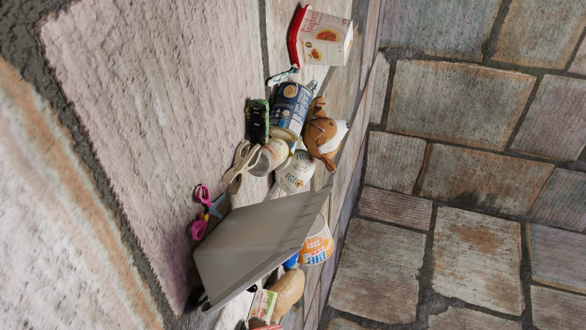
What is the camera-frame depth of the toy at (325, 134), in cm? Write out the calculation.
Opposite edges: (316, 96), (332, 172)
Real size parallel to the image plane ≈ 18.5 cm
Size in the image = √((332 − 316)² + (172 − 96)²) = 78 px
Focal length ≈ 420 px
Depth = focal length × real size ÷ size in the image = 420 × 18.5 ÷ 78 = 99.6 cm
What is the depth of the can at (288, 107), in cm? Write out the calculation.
Opposite edges: (298, 83), (279, 138)
Real size parallel to the image plane ≈ 12.5 cm
Size in the image = √((298 − 279)² + (138 − 83)²) = 58 px
Depth = focal length × real size ÷ size in the image = 420 × 12.5 ÷ 58 = 90.5 cm
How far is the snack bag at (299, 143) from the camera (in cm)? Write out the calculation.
Opposite edges: (310, 81), (292, 155)
Real size parallel to the image plane ≈ 17.6 cm
Size in the image = √((310 − 292)² + (155 − 81)²) = 76 px
Depth = focal length × real size ÷ size in the image = 420 × 17.6 ÷ 76 = 97.3 cm
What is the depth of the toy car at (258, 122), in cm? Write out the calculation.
Opposite edges: (256, 99), (256, 144)
Real size parallel to the image plane ≈ 8.3 cm
Size in the image = 144 − 99 = 45 px
Depth = focal length × real size ÷ size in the image = 420 × 8.3 ÷ 45 = 77.5 cm
